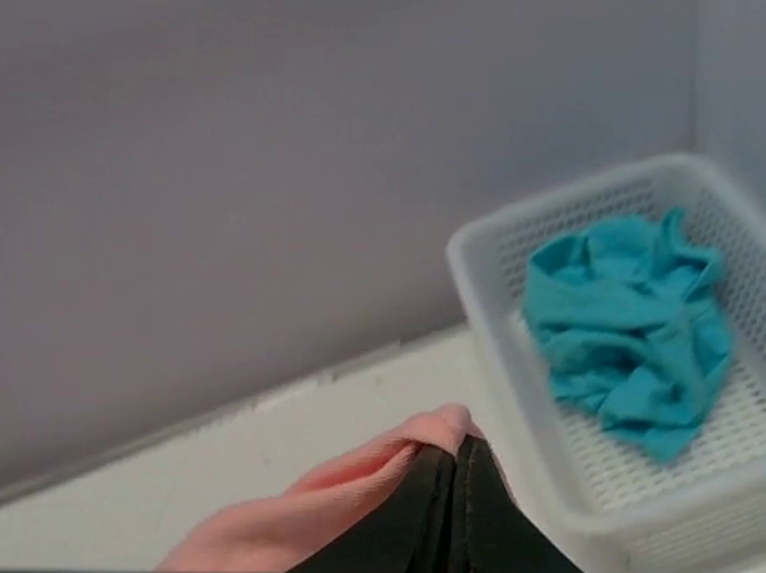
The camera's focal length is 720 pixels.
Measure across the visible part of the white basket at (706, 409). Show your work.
True size ~ 35.8 cm
Endpoints: (611, 171), (759, 540)
Size in the image = sqrt((759 - 611)**2 + (540 - 171)**2) = 398 px
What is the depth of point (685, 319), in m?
0.584
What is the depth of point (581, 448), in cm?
62.8
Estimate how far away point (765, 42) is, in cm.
51.2
